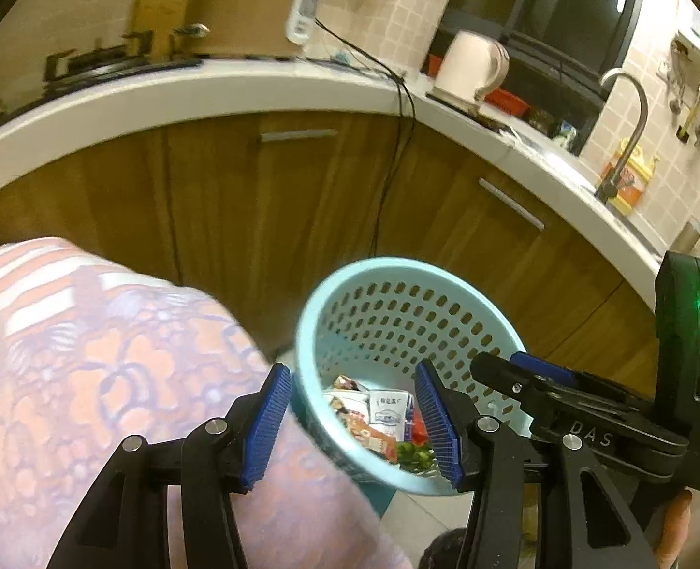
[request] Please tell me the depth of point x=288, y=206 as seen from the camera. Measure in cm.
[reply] 49.5cm
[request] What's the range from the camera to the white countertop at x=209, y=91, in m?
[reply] 0.245m
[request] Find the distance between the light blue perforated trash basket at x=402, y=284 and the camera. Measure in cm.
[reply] 37.3cm
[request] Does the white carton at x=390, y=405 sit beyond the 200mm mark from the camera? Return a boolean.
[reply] true
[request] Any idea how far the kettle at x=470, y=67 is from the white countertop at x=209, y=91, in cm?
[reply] 72.8cm
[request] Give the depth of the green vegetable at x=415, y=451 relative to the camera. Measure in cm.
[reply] 34.2cm
